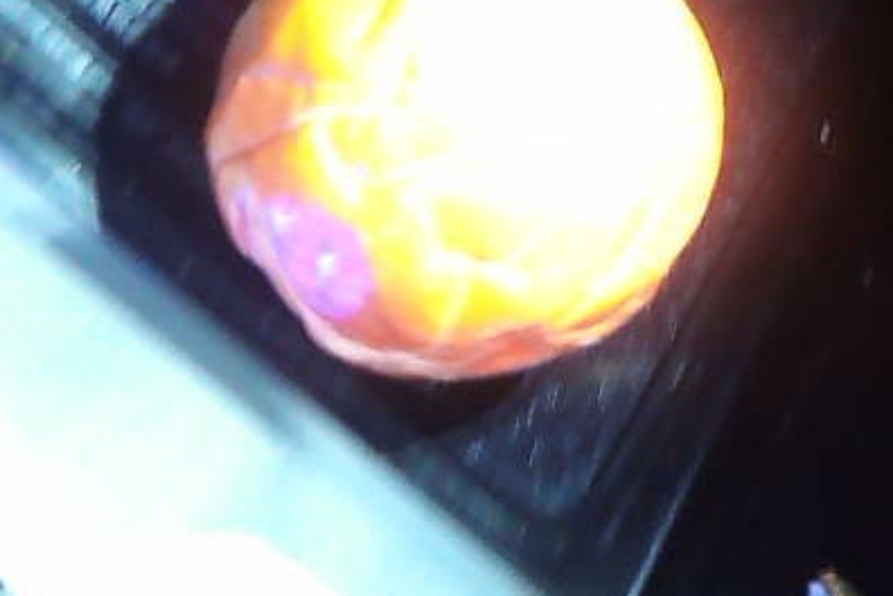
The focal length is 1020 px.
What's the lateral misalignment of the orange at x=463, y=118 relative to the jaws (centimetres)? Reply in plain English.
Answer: 0.2 cm right, roughly.
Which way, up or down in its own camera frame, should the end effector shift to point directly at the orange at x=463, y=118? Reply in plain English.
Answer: Move up in the image.
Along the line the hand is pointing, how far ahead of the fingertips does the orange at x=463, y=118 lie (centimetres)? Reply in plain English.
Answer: 5.2 cm or so.
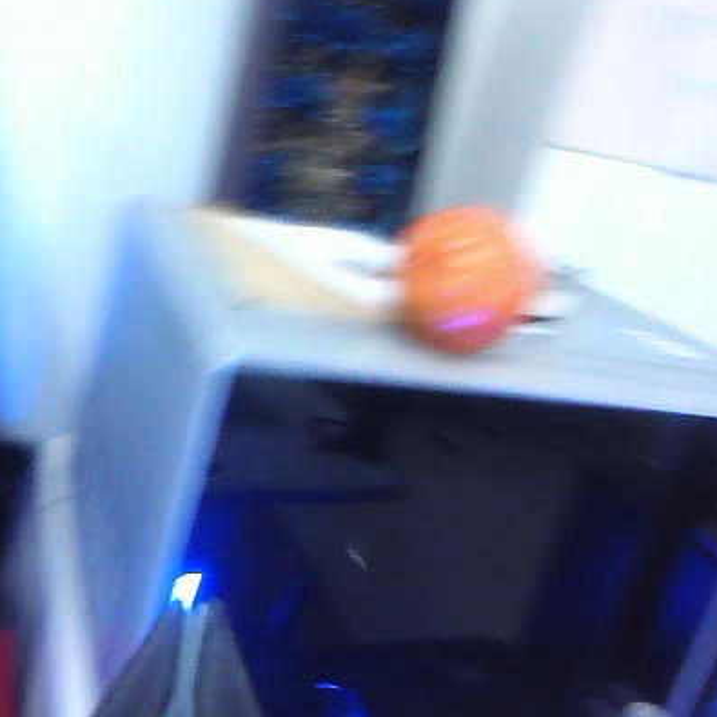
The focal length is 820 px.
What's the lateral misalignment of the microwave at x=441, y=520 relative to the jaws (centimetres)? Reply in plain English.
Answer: 9.3 cm right, roughly.
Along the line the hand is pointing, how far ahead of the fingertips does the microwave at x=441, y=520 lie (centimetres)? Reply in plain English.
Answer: 25.0 cm or so.
